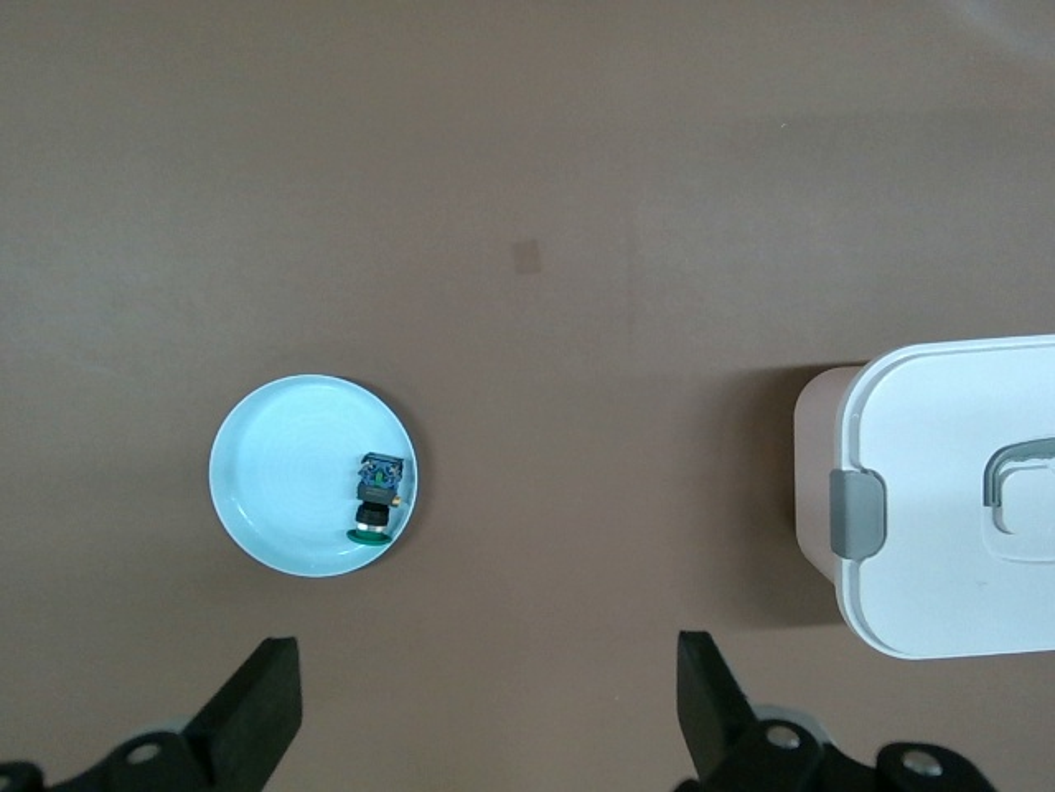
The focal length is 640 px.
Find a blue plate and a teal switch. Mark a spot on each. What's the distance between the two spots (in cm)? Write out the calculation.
Blue plate: at (271, 497), depth ≈ 58.6 cm
Teal switch: at (376, 492), depth ≈ 56.2 cm
Gap across the image ≈ 10.4 cm
Depth gap = 58.6 - 56.2 = 2.4 cm
Straight-line distance = √(gap across the image² + depth gap²) = √(10.4² + 2.4²) = 10.7 cm
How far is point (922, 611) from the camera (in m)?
0.467
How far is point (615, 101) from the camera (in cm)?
57.2
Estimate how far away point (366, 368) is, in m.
0.584
